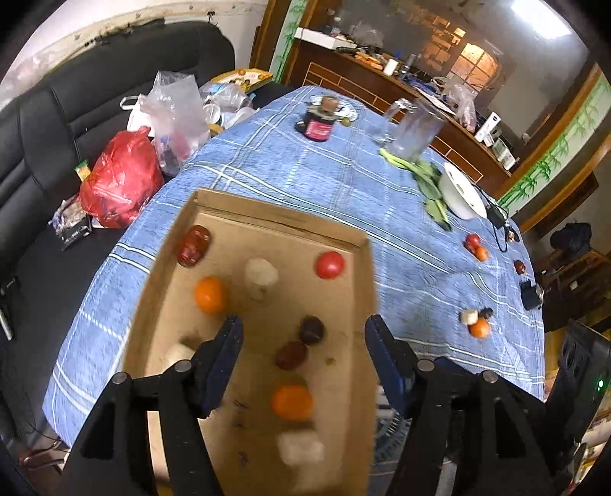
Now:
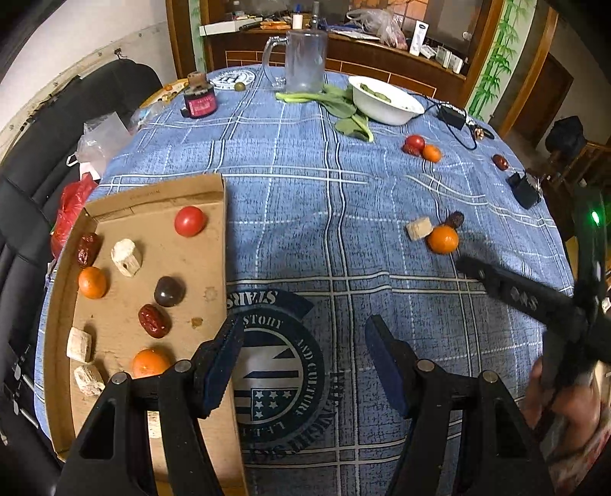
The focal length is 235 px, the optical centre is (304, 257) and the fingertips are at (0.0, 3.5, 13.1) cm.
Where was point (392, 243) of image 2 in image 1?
[452, 323]
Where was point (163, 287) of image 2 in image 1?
[310, 326]
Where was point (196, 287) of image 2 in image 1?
[334, 332]
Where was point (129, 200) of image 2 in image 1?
[262, 212]
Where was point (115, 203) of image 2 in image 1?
[240, 207]
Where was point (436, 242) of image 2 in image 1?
[475, 329]
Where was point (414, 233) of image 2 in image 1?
[465, 319]
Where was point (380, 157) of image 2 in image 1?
[452, 249]
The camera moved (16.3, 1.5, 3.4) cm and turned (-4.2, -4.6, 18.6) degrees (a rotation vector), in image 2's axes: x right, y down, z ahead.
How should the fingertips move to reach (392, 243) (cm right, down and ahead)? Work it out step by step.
Same point in image 1: (452, 323)
Lens distortion: too large to triangulate
Estimated depth ~ 23.9 cm
Right of the camera ~ 9.4 cm
Down from the camera ~ -1.4 cm
Offset = (right, down, depth) - fingertips = (9.4, -1.4, 23.9) - (0.0, 3.5, 13.1) = (9.4, -4.9, 10.8) cm
Between the fingers? no
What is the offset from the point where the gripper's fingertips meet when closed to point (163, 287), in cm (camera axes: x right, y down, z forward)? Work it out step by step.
Same point in image 1: (310, 326)
Lens distortion: too large to triangulate
Estimated depth ~ 17.2 cm
Right of the camera ~ -11.9 cm
Down from the camera ~ 2.6 cm
Offset = (right, down, depth) - fingertips = (-11.9, 2.6, 17.2) - (0.0, 3.5, 13.1) = (-11.9, -0.9, 4.1) cm
Between the fingers? no
